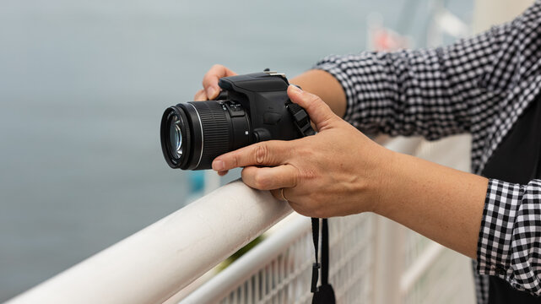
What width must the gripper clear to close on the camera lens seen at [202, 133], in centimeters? 6.7 centimeters
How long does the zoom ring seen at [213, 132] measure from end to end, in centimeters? 6.6 centimeters
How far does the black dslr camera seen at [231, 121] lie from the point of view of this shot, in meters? 0.874 meters
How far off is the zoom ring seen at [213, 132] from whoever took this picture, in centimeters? 86.3 centimeters
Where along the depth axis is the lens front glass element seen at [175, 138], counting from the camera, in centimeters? 89.9 centimeters
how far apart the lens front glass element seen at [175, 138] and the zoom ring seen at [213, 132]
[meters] 0.055 meters
